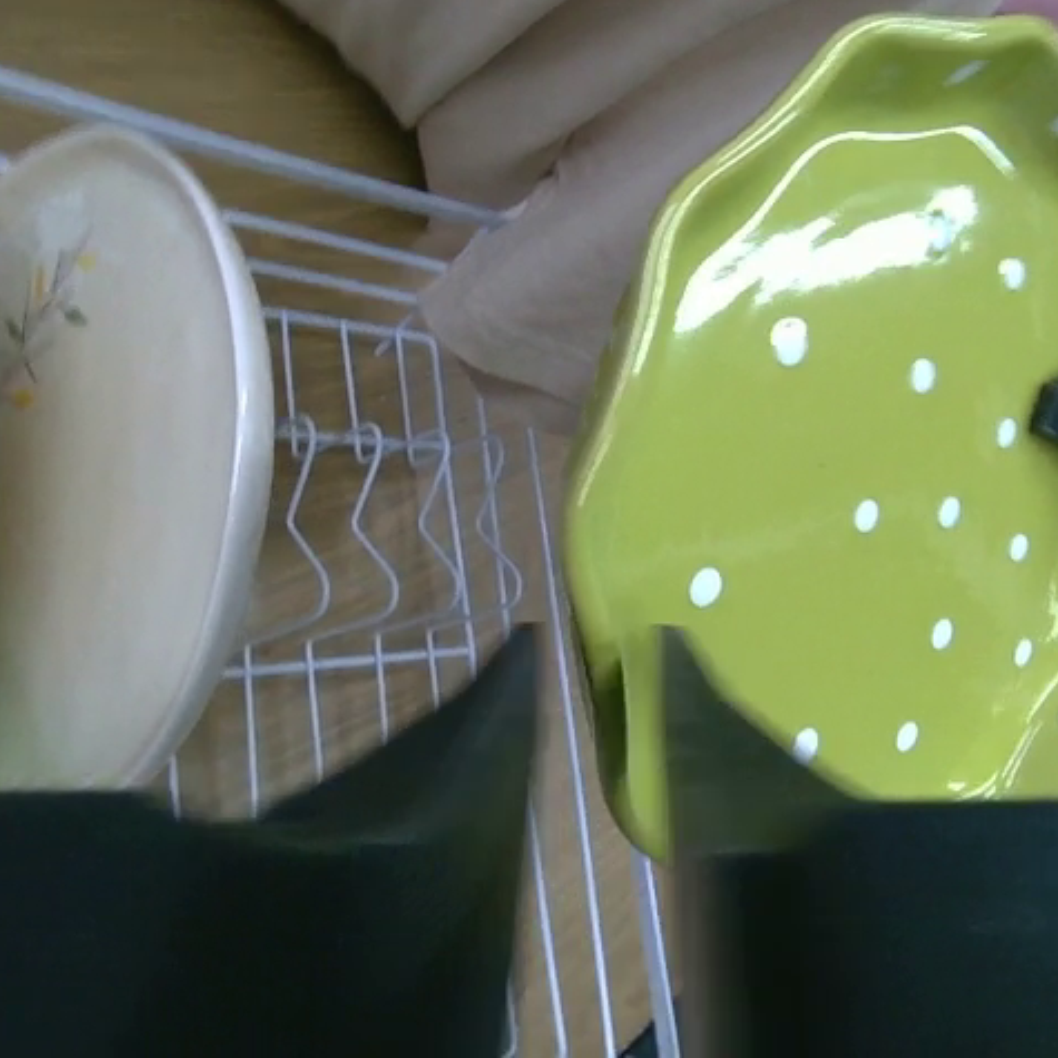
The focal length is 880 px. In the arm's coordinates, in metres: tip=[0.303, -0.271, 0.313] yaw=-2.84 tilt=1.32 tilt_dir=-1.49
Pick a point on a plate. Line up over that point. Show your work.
Plate: at (925, 595)
Spot straight below the gripper: (599, 644)
Error right in the image ≈ 0.087 m
Error up in the image ≈ 0.023 m
Image right, in the arm's axes = (cos(yaw), sin(yaw)) = (cos(-2.84), sin(-2.84)) = (-0.955, -0.297)
Image up, in the arm's axes = (-sin(yaw), cos(yaw)) = (0.297, -0.955)
Move = error right * image right + error up * image up = 0.087 * (-0.955, -0.297) + 0.023 * (0.297, -0.955) = (-0.076, -0.048) m
New position = tip + move = (0.303, -0.271) + (-0.076, -0.048) = (0.227, -0.319) m
Length of the move = sqrt((-0.076)^2 + (-0.048)^2) = 0.090 m
Already lined up (within 0.02 m)? 0.090 >= 0.02, so no
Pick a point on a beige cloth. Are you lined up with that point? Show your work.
Beige cloth: at (582, 110)
Spot straight below the gripper: (599, 644)
Error right in the image ≈ 0.051 m
Error up in the image ≈ 0.222 m
Image right, in the arm's axes = (cos(yaw), sin(yaw)) = (cos(-2.84), sin(-2.84)) = (-0.955, -0.297)
Image up, in the arm's axes = (-sin(yaw), cos(yaw)) = (0.297, -0.955)
Move = error right * image right + error up * image up = 0.051 * (-0.955, -0.297) + 0.222 * (0.297, -0.955) = (0.017, -0.227) m
New position = tip + move = (0.303, -0.271) + (0.017, -0.227) = (0.320, -0.498) m
Length of the move = sqrt(0.017^2 + (-0.227)^2) = 0.228 m
Lined up (within 0.02 m)? 0.228 >= 0.02, so no
